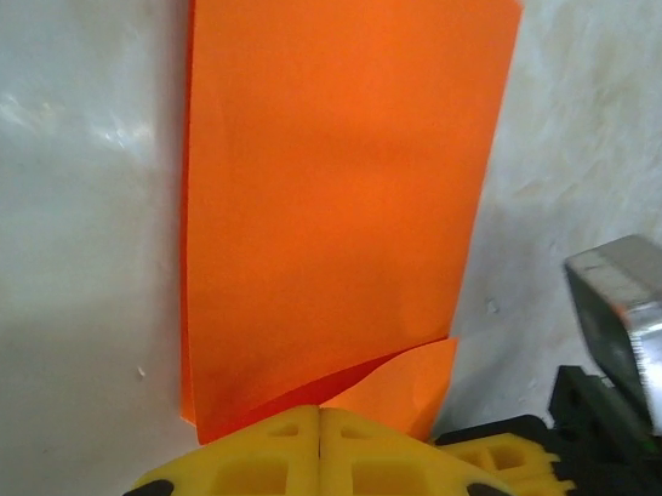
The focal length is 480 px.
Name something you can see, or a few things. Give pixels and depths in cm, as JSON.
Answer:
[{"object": "silver block", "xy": [644, 314], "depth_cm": 11.6}, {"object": "paper", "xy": [336, 183], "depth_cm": 10.9}]

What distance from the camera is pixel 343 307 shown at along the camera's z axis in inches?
4.69

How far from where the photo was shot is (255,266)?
0.318 feet

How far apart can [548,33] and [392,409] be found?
13.4 cm

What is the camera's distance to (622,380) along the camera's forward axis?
0.455 feet

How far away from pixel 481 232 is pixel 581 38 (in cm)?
8.4

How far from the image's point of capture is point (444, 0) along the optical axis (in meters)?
0.119

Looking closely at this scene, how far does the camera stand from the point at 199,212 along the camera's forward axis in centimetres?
8.8

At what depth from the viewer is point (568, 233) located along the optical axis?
0.222 meters

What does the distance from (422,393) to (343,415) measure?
8.0 centimetres

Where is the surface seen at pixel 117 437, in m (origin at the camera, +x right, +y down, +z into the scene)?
(-0.041, 0.036, 0.089)

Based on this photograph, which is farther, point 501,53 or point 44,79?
point 501,53

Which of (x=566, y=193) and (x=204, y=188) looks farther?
(x=566, y=193)

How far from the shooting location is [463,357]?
0.180 metres

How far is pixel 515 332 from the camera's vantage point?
0.688 feet

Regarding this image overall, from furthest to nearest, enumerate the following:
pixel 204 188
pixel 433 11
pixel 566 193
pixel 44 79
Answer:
pixel 566 193, pixel 433 11, pixel 204 188, pixel 44 79

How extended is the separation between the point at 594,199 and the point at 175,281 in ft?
0.707

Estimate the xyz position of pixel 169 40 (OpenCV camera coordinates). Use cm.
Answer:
(-2.7, -3.4, 7.8)
